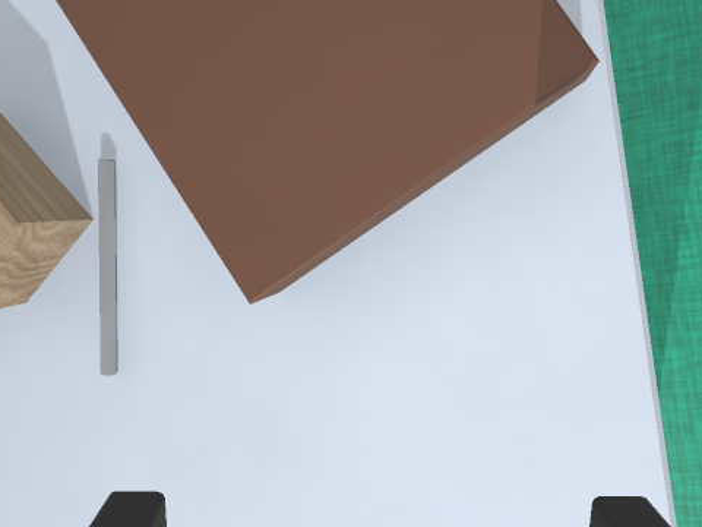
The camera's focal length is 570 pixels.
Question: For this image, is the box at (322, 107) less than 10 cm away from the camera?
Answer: No

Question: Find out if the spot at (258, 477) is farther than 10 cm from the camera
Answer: Yes

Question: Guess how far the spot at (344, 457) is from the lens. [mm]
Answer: 202 mm

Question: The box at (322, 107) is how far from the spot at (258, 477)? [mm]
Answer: 135 mm

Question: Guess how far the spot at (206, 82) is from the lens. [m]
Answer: 0.172 m

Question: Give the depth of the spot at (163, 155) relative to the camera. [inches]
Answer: 7.0 in

